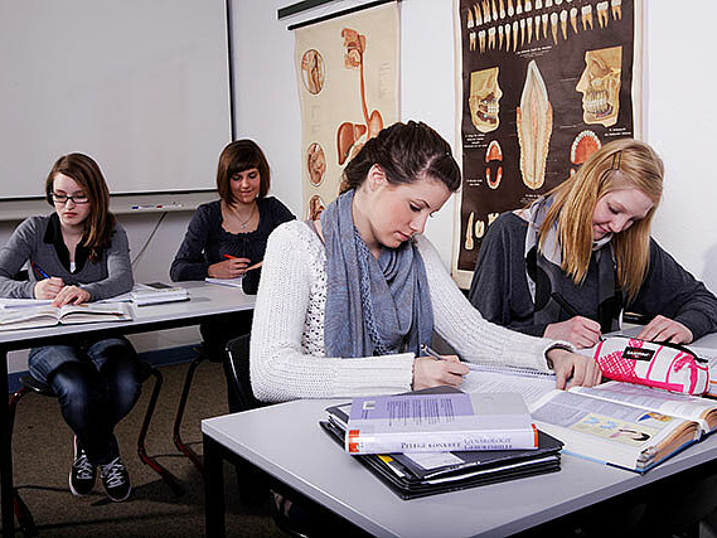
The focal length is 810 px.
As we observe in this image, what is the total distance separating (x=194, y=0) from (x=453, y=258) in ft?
7.14

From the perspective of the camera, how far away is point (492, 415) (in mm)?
1198

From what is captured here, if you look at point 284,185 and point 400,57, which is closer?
point 400,57

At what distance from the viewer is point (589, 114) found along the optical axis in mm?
2618

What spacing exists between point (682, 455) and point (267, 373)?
29.6 inches

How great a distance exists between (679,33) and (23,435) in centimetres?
287

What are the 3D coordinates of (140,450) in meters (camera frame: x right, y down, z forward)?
(-0.79, 0.66, 2.95)

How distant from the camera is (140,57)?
420 centimetres

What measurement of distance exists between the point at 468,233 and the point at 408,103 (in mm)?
650

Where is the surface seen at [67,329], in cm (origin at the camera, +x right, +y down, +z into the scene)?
(-83, 17, 232)

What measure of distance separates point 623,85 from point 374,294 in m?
1.23

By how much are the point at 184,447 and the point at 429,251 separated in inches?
60.9

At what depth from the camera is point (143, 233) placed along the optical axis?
4326mm

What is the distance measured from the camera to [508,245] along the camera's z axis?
2.23m

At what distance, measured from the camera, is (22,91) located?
387 cm

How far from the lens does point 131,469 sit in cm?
295

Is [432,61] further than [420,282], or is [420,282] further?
[432,61]

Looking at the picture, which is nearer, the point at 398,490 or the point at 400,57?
the point at 398,490

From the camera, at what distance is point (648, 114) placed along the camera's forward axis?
2458 millimetres

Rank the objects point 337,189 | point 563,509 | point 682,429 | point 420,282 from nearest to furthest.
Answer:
point 563,509 < point 682,429 < point 420,282 < point 337,189

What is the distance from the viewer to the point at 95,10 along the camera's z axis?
4047 millimetres

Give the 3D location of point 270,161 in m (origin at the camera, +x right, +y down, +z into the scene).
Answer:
(-0.47, -0.58, 4.35)

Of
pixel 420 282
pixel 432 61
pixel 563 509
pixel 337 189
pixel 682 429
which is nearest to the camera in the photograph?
pixel 563 509
